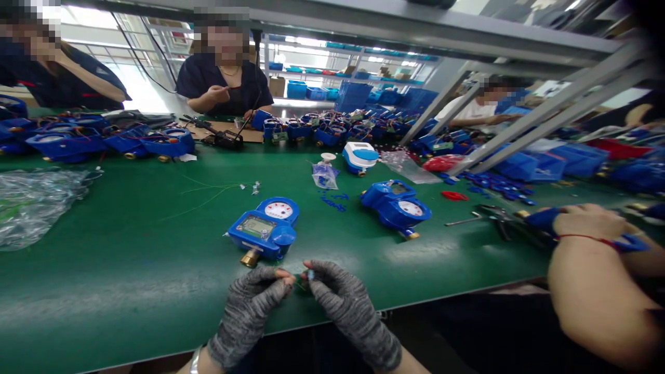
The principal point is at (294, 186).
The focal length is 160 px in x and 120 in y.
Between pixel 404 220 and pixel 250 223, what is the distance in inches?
13.88

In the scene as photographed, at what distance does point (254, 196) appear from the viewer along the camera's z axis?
483 millimetres

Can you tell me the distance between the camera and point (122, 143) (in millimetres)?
544

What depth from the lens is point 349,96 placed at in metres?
3.934

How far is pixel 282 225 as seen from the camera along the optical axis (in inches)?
11.32

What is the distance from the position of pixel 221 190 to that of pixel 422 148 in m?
1.016

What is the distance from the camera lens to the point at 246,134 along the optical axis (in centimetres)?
79.3

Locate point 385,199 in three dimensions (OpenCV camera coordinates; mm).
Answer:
(221, 43, 389)

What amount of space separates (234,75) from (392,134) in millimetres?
1007

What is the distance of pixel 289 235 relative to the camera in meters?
0.257

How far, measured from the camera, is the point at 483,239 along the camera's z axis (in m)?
0.456

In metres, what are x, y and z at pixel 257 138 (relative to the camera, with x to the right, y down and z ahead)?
(-0.173, -0.308, 0.777)

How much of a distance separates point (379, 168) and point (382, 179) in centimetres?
9.5

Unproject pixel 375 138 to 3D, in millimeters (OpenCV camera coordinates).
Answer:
(465, -359, 918)

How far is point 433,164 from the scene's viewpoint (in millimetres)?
688

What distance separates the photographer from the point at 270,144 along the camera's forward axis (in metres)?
0.774
